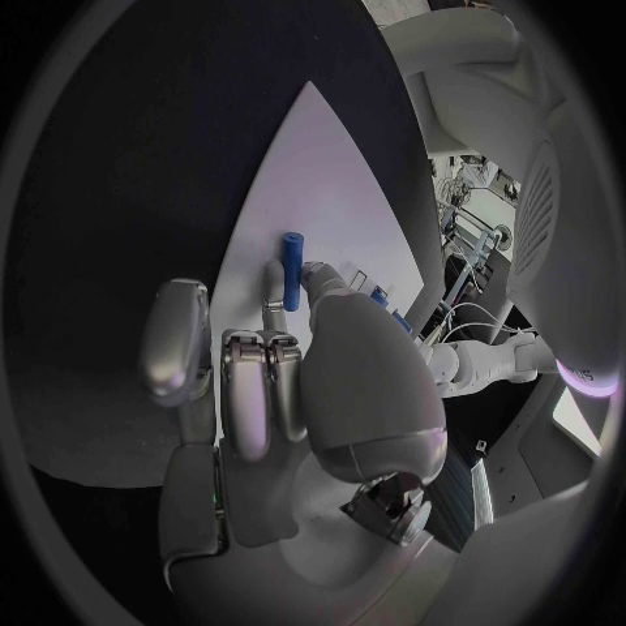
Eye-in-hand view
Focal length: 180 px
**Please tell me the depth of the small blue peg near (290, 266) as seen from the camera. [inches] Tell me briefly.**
Somewhere near 5 in.

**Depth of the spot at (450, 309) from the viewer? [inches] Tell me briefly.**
It's roughly 42 in from the lens.

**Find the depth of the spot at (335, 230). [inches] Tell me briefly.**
5 in from the camera.

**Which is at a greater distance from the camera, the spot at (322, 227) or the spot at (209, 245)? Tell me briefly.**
The spot at (322, 227) sits farther back.

